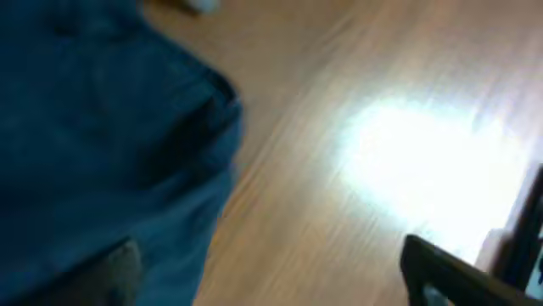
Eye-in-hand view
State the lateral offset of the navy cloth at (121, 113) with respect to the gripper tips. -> 13.2 centimeters left
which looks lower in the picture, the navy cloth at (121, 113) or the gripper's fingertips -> the gripper's fingertips
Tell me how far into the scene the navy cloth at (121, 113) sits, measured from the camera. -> 24.1 centimeters
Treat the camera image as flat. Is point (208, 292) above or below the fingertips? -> below
